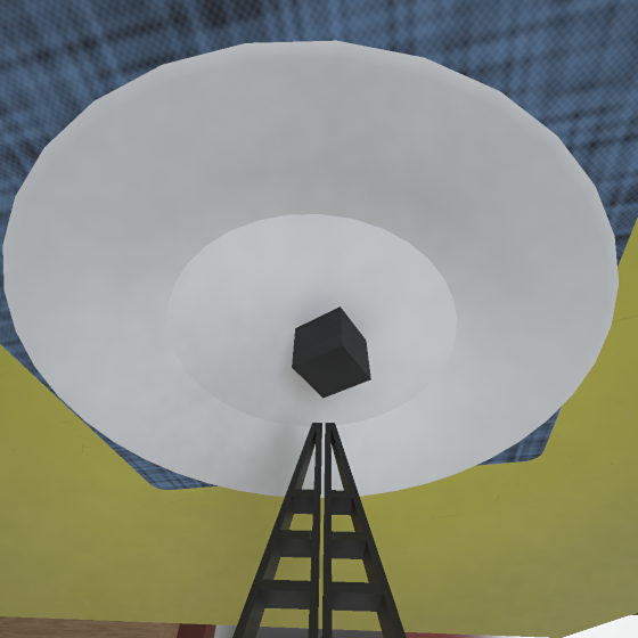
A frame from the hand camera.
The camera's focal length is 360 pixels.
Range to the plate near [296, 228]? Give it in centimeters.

approx. 12.2 centimeters

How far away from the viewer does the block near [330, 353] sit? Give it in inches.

approx. 5.1 inches

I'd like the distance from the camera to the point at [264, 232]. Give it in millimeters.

approx. 124 millimeters

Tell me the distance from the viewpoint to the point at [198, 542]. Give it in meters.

approx. 0.334 meters

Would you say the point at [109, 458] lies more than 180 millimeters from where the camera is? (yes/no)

yes

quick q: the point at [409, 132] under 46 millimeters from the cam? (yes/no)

no

